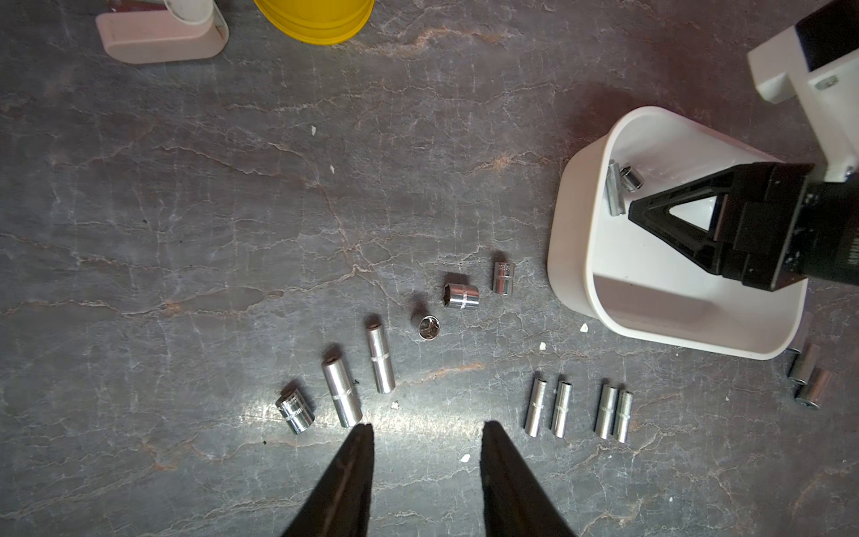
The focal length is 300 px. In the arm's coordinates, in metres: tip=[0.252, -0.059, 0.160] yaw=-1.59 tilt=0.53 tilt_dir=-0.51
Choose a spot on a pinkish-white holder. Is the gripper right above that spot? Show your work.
Pinkish-white holder: pixel (158, 37)
Spot straight below the gripper: (377, 336)
Error right in the image ≈ -0.131 m
Error up in the image ≈ 0.181 m
Image right, in the arm's axes = (cos(yaw), sin(yaw)) = (cos(-1.59), sin(-1.59)) = (-0.019, -1.000)
Image up, in the arm's axes = (-sin(yaw), cos(yaw)) = (1.000, -0.019)
Move = error right × image right + error up × image up = -0.131 × (-0.019, -1.000) + 0.181 × (1.000, -0.019) = (0.183, 0.128) m
New position = tip + move = (0.252, -0.059) + (0.183, 0.128) = (0.435, 0.069) m
Distance to move = √(0.183² + 0.128²) = 0.223 m
Lined up (within 0.02 m)? 0.223 ≥ 0.02, so no
